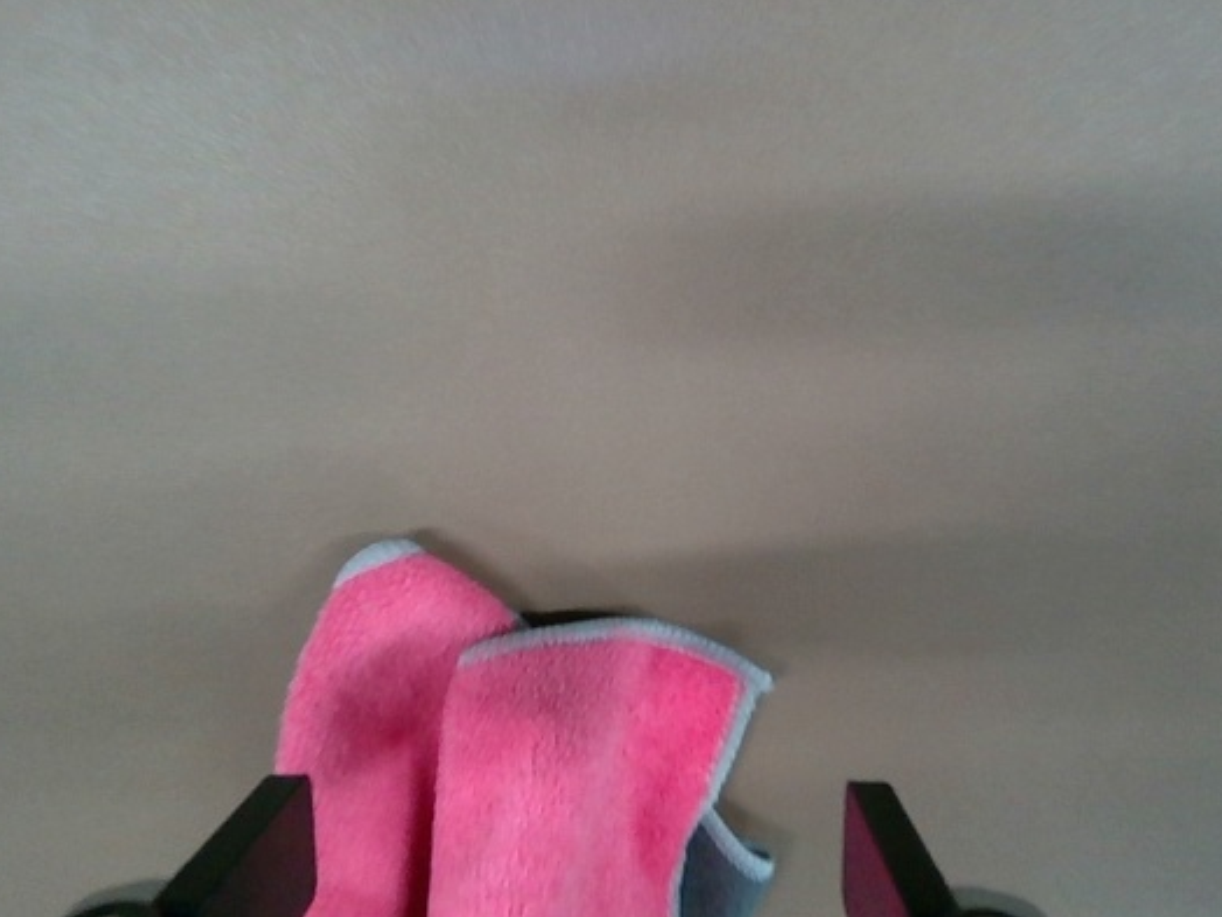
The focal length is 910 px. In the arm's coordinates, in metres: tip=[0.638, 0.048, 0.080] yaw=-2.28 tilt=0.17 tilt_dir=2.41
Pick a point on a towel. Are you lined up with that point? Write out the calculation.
Towel: at (518, 810)
Where the gripper would land: (603, 621)
Gap right in the picture ~ -0.020 m
Gap up in the picture ~ -0.033 m
Picture right, in the arm's axes = (cos(yaw), sin(yaw)) = (cos(-2.28), sin(-2.28)) = (-0.651, -0.759)
Picture up, in the arm's axes = (-sin(yaw), cos(yaw)) = (0.759, -0.651)
Move = gap right * picture right + gap up * picture up = -0.020 * (-0.651, -0.759) + (-0.033) * (0.759, -0.651) = (-0.012, 0.037) m
New position = tip + move = (0.638, 0.048) + (-0.012, 0.037) = (0.626, 0.085) m
Distance to move = sqrt((-0.012)**2 + 0.037**2) = 0.039 m
Lined up (within 0.02 m)? 0.039 >= 0.02, so no
